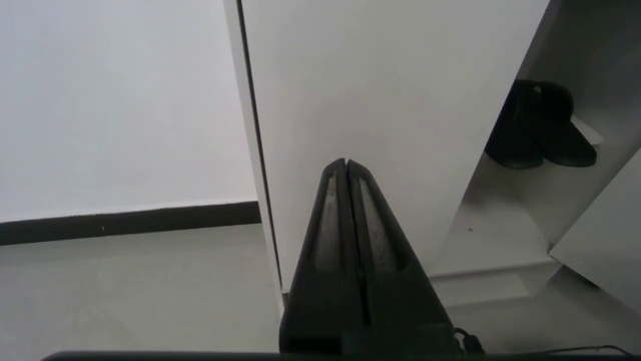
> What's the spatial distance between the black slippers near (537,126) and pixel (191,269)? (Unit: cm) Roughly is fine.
65
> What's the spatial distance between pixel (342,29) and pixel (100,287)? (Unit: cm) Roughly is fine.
68
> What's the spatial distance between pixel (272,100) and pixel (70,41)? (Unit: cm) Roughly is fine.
40
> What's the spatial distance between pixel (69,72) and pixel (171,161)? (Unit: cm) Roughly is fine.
20
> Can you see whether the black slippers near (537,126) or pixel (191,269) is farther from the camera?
pixel (191,269)
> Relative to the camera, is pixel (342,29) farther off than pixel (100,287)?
No
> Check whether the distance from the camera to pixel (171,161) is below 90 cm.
Yes
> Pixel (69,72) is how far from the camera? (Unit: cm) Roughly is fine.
49
